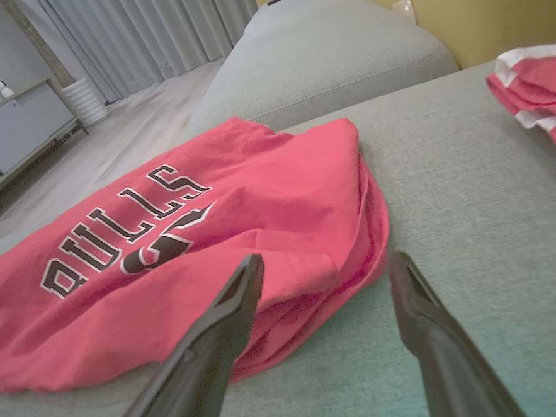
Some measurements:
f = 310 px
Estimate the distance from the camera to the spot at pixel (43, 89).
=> approx. 266 cm
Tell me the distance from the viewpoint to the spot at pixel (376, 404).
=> approx. 12 cm
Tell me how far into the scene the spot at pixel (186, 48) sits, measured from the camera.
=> approx. 355 cm
